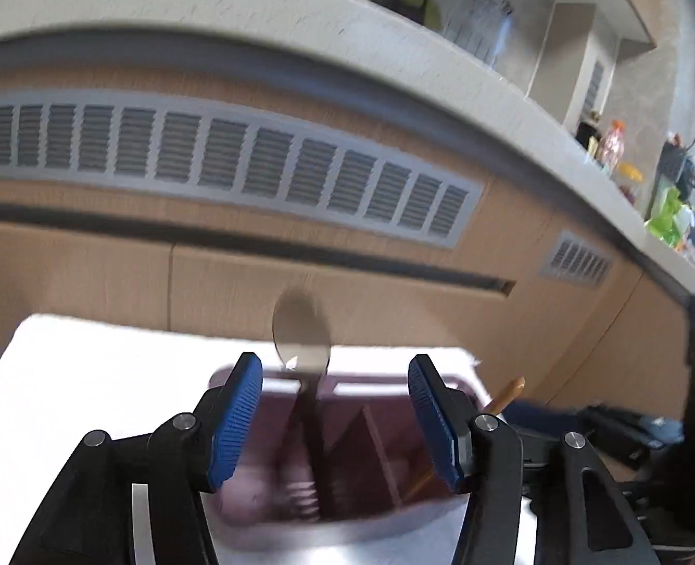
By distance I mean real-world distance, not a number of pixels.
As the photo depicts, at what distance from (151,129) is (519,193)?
385 millimetres

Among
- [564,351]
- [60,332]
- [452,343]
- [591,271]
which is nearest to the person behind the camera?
[60,332]

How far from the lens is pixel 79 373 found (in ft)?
0.67

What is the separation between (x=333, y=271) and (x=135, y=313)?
0.21 m

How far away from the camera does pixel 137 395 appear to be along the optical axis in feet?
0.72

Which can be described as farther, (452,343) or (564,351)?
(564,351)

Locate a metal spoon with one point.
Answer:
(302, 334)

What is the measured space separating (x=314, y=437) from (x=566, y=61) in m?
1.19

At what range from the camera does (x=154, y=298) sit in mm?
273

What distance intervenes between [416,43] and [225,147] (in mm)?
169

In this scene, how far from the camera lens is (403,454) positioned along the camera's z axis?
24.3 cm

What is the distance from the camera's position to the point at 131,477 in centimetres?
6.0

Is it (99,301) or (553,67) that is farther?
(553,67)

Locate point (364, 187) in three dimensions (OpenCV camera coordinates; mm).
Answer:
(16, -84, 275)

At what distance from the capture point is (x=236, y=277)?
0.951 feet

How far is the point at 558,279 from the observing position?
0.47 metres

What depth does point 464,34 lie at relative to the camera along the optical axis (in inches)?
26.72

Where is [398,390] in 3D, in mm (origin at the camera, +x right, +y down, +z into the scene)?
(34, 70, 200)
